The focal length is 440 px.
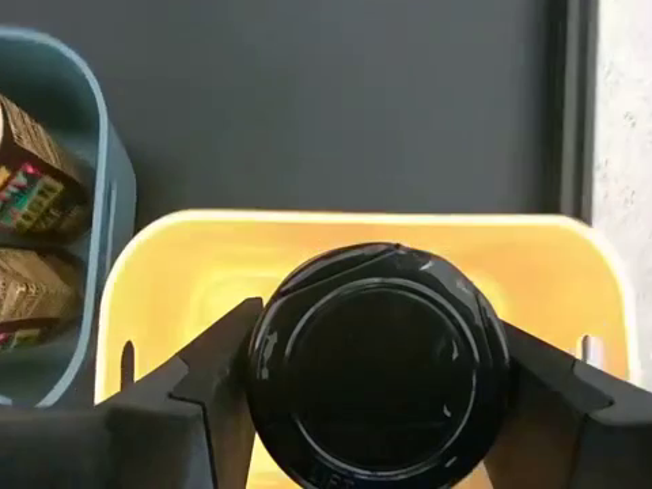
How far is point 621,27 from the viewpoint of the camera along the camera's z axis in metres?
0.29

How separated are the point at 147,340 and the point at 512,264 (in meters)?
0.17

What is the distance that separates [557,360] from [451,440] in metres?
0.02

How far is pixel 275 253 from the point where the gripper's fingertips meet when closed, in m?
0.11

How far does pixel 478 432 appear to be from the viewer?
74 millimetres

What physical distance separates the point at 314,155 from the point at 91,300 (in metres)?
0.14

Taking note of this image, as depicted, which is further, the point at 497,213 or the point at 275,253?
the point at 497,213

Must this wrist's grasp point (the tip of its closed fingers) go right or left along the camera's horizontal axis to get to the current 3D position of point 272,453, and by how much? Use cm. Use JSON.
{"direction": "left", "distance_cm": 1.9}

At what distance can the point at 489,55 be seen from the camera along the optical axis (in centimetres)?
27.4

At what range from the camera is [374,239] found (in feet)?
0.60

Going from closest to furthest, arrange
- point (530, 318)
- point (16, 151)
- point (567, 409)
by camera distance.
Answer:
point (567, 409) → point (16, 151) → point (530, 318)

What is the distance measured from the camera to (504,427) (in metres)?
0.08

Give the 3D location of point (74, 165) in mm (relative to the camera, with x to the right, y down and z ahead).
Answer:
(-117, -37, 203)

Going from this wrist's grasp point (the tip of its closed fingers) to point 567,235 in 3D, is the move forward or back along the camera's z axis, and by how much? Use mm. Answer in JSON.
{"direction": "forward", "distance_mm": 71}

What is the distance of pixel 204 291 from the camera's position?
0.24 meters

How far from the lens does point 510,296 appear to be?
0.784 feet

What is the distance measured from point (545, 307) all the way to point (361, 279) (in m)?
0.18

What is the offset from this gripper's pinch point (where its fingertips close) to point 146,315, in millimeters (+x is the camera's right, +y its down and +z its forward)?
(-88, 12, 81)

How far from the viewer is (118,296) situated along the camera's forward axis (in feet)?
0.55

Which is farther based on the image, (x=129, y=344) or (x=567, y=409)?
(x=129, y=344)

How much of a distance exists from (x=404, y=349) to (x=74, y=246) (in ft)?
0.69

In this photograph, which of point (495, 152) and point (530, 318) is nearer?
point (530, 318)

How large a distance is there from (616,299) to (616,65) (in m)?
0.19

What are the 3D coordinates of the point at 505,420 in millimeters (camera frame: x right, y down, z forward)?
(33, 33, 82)

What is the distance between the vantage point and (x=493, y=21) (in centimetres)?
27.7

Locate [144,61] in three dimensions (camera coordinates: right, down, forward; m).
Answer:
(-0.103, -0.104, 0.250)

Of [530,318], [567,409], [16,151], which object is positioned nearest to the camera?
[567,409]
